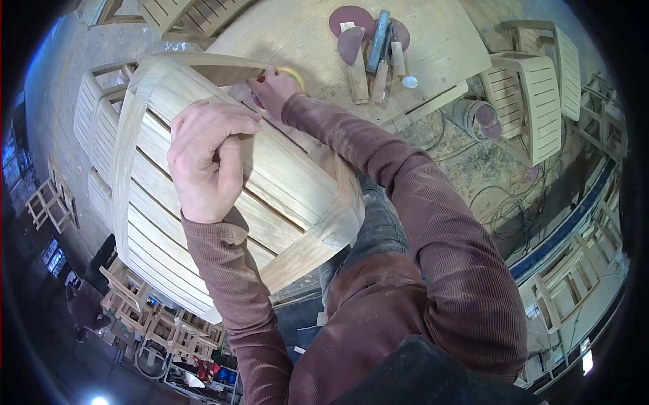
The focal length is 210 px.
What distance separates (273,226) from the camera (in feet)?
0.680

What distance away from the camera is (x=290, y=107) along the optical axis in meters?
0.304

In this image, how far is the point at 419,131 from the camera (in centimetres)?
97.6

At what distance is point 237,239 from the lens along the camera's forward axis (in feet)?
0.622

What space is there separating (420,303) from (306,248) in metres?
0.135

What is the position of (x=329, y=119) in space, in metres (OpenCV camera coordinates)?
(0.016, -0.121, 0.279)

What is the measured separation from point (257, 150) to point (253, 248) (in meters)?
0.115

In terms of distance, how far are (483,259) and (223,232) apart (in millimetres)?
223

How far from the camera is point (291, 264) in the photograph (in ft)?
0.783

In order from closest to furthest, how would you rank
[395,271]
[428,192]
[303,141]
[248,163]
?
1. [248,163]
2. [428,192]
3. [395,271]
4. [303,141]

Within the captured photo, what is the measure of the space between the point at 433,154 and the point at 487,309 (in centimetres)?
116.0

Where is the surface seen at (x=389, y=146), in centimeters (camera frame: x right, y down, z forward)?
(8.8, -7.2, 24.1)

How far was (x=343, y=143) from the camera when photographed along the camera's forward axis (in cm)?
27.6

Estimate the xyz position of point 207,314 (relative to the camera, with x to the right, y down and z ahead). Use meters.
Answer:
(-0.254, 0.252, 0.380)

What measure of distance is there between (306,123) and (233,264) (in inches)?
8.76

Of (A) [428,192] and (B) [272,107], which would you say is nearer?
(A) [428,192]

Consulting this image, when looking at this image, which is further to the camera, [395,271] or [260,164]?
[395,271]

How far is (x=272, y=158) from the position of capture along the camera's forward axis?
0.177 meters

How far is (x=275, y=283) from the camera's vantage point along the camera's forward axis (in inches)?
10.51

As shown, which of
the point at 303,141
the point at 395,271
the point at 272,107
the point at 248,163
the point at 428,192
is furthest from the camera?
the point at 303,141

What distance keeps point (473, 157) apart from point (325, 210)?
4.276 feet

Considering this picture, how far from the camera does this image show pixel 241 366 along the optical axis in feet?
0.701
